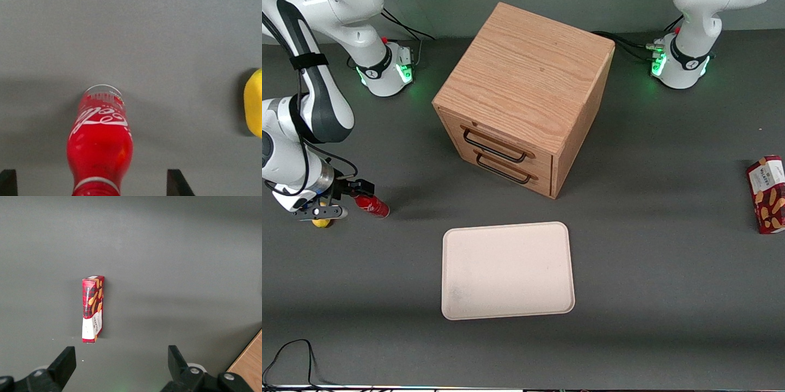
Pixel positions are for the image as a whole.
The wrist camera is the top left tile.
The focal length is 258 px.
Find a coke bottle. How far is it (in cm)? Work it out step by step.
Position in the image: (100, 146)
Edge pixels: (69, 165), (129, 165)
Size in the image = 129 - 69 = 60 px
Real size ~ 4.1 cm
Depth = focal length * real size / size in the image = 258 * 4.1 / 60 = 17.6 cm
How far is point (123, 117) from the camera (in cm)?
20.9
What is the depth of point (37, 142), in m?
0.316
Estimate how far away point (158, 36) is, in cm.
28.8
